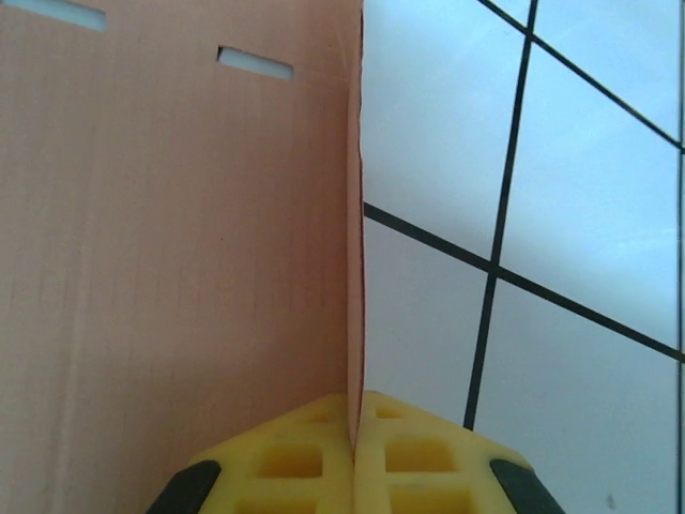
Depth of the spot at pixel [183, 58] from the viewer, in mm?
104 mm

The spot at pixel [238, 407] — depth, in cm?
9.4 cm

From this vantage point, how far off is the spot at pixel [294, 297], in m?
0.104 m

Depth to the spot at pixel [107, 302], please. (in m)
0.087 m

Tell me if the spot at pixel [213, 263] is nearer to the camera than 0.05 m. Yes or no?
No

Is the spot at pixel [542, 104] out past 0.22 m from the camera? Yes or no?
No

